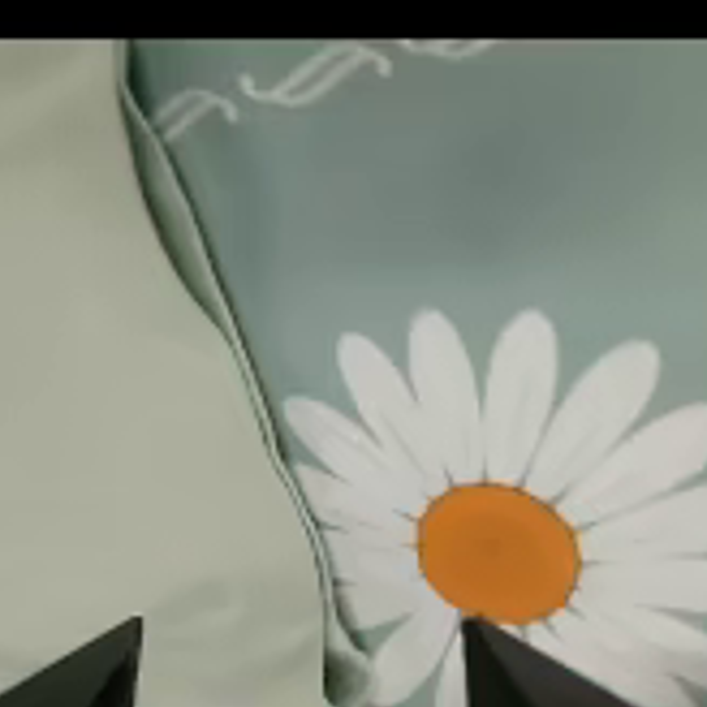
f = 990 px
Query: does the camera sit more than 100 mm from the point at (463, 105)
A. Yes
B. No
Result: A
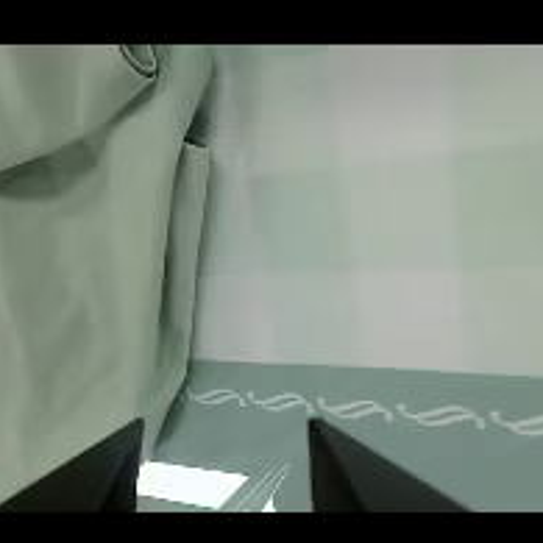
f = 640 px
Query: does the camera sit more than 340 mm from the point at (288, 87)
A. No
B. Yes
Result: A
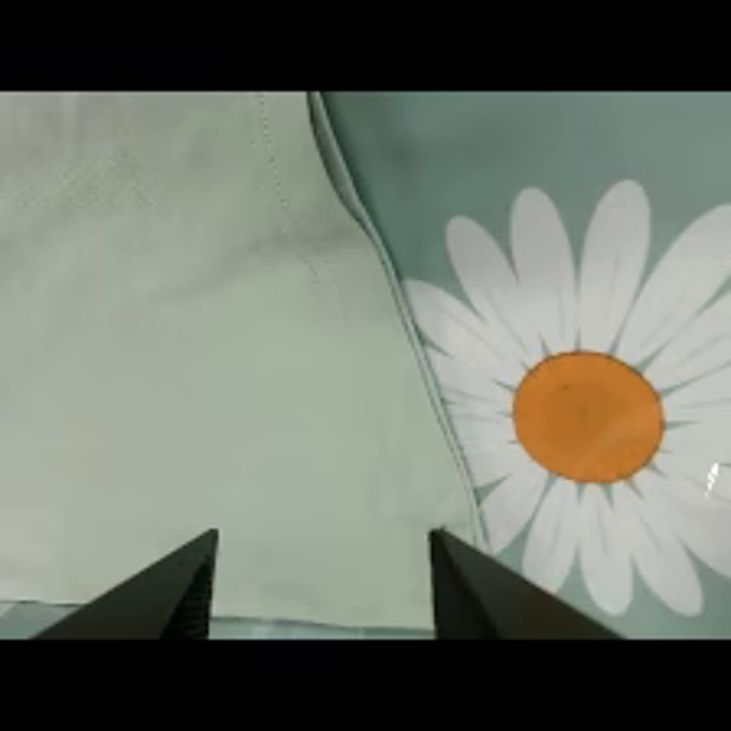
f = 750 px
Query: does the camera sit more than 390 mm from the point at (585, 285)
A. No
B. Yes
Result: A
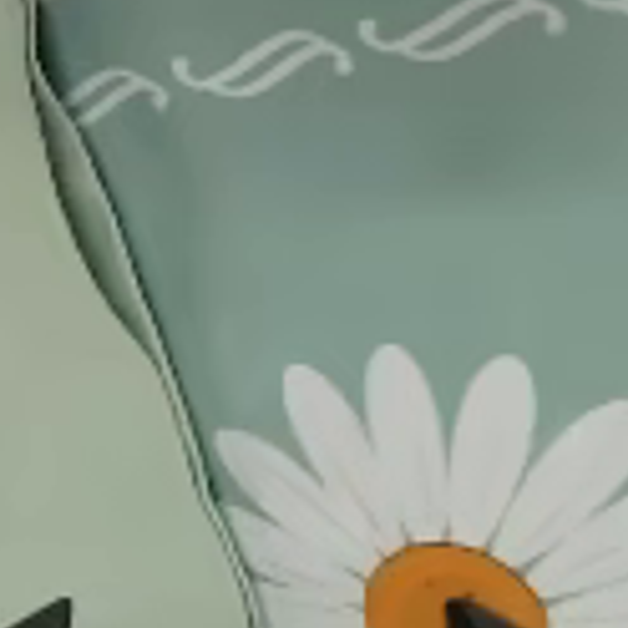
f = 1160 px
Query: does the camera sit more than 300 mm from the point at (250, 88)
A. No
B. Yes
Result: A
